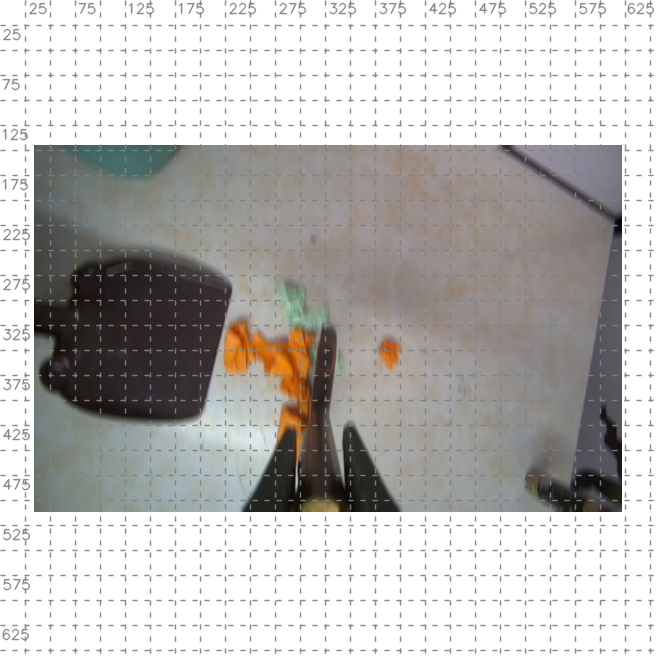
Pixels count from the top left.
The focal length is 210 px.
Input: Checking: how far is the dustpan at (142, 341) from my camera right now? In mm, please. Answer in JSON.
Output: {"estimate_mm": 245}
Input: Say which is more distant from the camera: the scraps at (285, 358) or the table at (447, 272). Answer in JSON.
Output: {"estimate": "table"}
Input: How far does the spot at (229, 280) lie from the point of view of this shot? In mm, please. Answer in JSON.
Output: {"estimate_mm": 274}
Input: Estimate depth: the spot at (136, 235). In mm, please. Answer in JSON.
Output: {"estimate_mm": 255}
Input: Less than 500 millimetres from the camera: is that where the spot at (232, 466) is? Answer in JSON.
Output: {"estimate": true}
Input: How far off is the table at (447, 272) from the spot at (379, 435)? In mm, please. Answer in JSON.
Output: {"estimate_mm": 265}
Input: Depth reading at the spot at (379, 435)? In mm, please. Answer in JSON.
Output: {"estimate_mm": 302}
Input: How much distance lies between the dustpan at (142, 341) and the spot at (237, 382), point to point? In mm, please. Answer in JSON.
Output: {"estimate_mm": 119}
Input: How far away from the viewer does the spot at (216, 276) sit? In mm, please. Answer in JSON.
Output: {"estimate_mm": 271}
